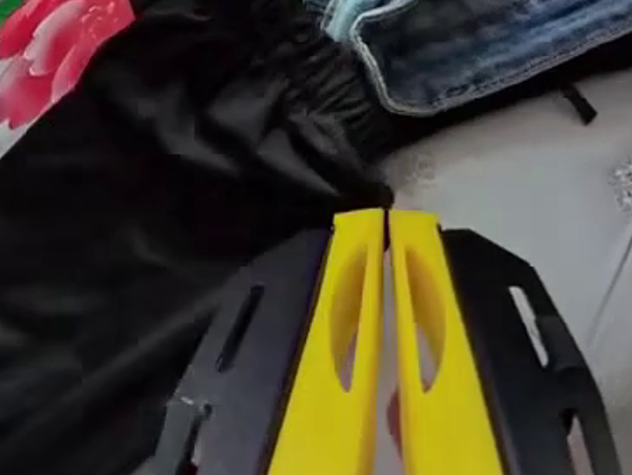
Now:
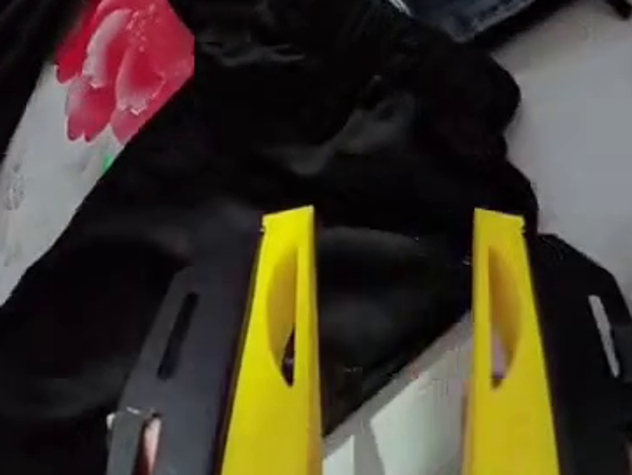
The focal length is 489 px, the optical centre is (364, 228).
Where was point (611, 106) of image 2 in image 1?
[558, 205]
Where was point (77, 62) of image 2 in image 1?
[21, 43]
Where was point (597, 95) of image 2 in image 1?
[546, 192]
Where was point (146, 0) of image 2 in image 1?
out of view
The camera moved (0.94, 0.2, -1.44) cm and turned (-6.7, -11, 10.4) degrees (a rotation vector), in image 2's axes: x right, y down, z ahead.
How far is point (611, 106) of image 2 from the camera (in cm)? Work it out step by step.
In image 1: (558, 205)
Lens distortion: too large to triangulate
Depth ~ 21.4 cm
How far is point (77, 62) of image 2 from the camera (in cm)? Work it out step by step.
In image 1: (21, 43)
Lens distortion: too large to triangulate
Depth ~ 34.7 cm
